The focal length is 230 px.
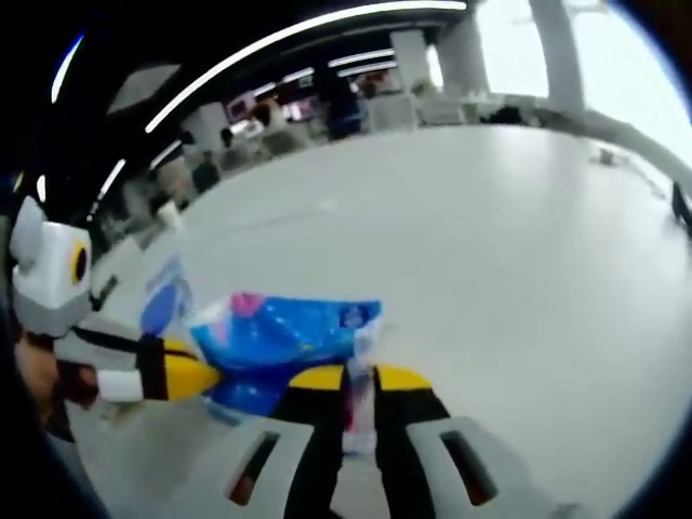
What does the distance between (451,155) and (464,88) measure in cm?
462.9

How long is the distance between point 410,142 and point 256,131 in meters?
3.152

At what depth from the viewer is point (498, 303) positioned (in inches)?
5.82

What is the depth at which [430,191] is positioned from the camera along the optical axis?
0.989 feet

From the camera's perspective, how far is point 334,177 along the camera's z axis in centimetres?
44.5

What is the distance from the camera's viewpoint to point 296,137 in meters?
1.852

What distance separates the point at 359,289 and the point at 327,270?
0.046 m

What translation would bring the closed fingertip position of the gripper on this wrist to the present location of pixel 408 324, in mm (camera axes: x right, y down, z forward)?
(26, -12, 30)

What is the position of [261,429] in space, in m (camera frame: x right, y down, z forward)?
(-0.029, 0.050, 0.052)

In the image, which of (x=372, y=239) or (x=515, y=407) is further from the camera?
(x=372, y=239)

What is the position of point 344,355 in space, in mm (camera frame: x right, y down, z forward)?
(-6, 49, 117)

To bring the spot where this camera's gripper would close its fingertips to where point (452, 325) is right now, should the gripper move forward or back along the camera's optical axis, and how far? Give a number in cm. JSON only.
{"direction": "forward", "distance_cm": 1.9}

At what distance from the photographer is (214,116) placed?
3.976m

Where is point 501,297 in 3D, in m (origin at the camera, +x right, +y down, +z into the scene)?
(0.111, 0.026, 0.150)

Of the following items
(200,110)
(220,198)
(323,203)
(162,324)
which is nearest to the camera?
(162,324)

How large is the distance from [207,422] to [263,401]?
0.224 feet

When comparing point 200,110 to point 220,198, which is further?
point 200,110

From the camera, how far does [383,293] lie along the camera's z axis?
186 mm

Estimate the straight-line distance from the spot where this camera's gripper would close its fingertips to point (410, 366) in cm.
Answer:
2.6

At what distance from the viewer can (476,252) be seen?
19.4 centimetres

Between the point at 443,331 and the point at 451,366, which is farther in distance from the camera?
the point at 443,331

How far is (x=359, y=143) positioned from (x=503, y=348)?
733mm

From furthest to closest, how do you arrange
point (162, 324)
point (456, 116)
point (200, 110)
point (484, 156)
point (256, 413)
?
point (200, 110)
point (456, 116)
point (484, 156)
point (162, 324)
point (256, 413)

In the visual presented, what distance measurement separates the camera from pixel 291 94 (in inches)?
94.29

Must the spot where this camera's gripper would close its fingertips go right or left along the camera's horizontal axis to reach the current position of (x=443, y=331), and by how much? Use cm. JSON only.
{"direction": "right", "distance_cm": 4.9}

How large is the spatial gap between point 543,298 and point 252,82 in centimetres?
598.2

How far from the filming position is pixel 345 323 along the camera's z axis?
148mm
